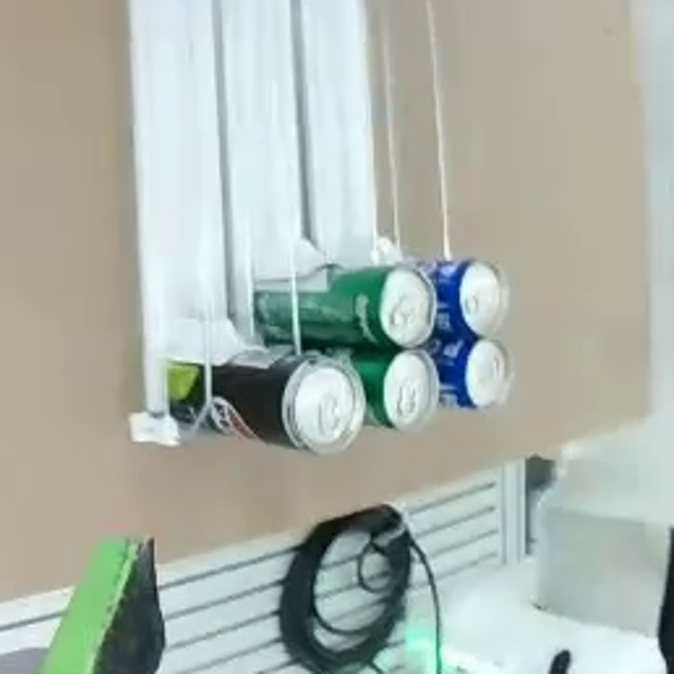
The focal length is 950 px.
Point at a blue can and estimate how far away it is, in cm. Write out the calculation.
Pixel: (468, 288)
Endpoints: (463, 259), (463, 335)
Size in the image = 335 - 259 = 76 px
True size ≈ 5.0 cm
Distance from the camera = focal length × true size / size in the image = 950 × 5.0 / 76 = 62.5 cm
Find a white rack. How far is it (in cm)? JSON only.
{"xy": [249, 1], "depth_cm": 67.9}
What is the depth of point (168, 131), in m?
0.633
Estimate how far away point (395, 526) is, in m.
0.957
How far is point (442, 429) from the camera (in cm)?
81.3
